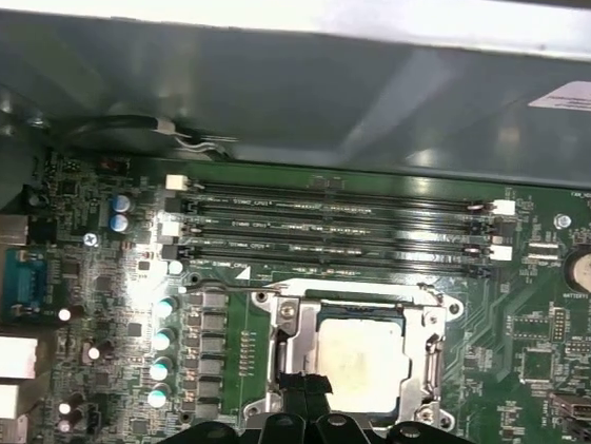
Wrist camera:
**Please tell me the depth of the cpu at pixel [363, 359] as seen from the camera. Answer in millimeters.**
195

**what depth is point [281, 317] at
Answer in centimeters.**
19.6

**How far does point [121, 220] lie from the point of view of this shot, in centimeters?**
18.7

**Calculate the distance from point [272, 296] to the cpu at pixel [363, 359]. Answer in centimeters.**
5.2

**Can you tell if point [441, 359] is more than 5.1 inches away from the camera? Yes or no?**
yes

